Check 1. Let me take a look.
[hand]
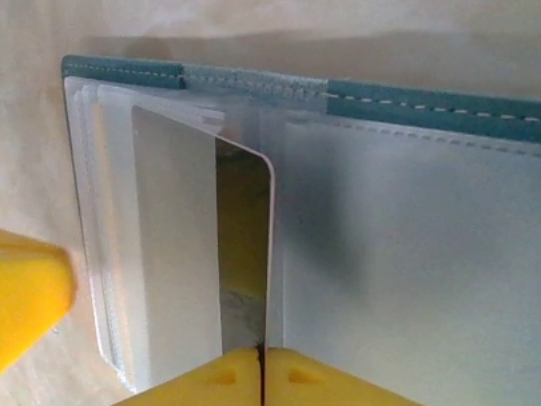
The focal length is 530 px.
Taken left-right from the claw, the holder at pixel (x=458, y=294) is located 3.2 centimetres to the right.
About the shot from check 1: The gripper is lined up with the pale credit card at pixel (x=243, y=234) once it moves 0.3 centimetres to the left and 1.3 centimetres up.
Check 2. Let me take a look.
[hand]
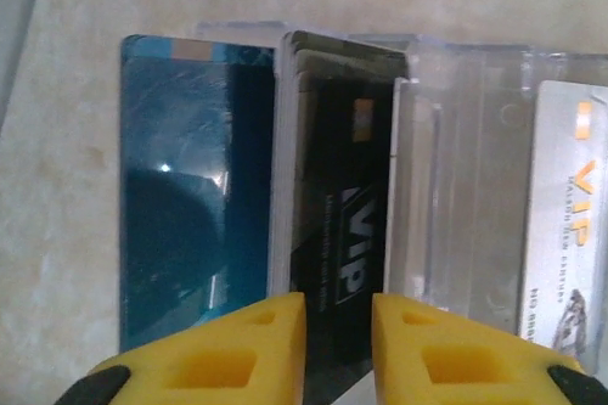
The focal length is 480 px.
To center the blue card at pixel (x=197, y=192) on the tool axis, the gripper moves 3.0 centimetres to the left and 1.7 centimetres up.
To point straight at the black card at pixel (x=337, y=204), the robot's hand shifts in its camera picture up.
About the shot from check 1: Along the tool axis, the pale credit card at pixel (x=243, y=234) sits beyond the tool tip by 2.7 centimetres.
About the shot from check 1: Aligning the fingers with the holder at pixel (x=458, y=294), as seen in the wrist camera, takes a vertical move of 1.9 centimetres up.
